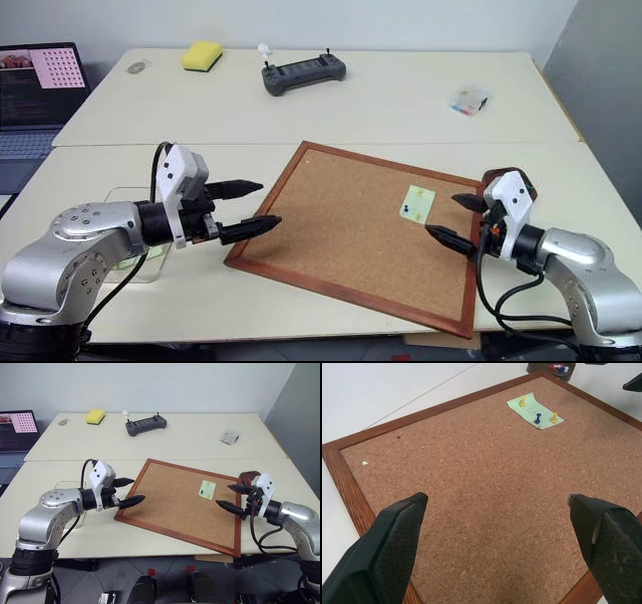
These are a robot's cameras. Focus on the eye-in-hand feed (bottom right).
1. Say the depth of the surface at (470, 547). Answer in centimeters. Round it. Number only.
18
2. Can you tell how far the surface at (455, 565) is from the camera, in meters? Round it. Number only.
0.17
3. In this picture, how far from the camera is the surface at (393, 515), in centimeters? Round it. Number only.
7
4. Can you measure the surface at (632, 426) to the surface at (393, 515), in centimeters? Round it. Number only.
36
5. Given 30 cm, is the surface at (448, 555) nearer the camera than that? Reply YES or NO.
YES
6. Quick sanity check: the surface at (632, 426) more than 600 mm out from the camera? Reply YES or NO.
NO
